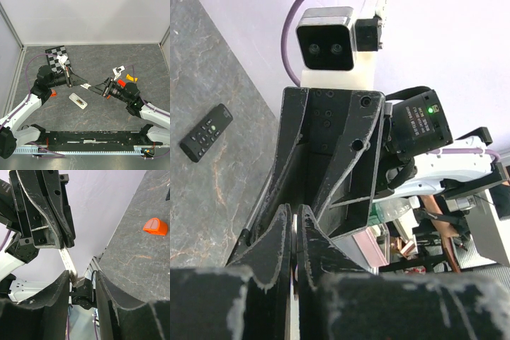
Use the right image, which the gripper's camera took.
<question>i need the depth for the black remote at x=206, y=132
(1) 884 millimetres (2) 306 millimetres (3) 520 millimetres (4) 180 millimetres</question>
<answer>3</answer>
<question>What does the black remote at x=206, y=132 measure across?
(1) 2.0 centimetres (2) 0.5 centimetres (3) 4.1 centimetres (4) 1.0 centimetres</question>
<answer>3</answer>
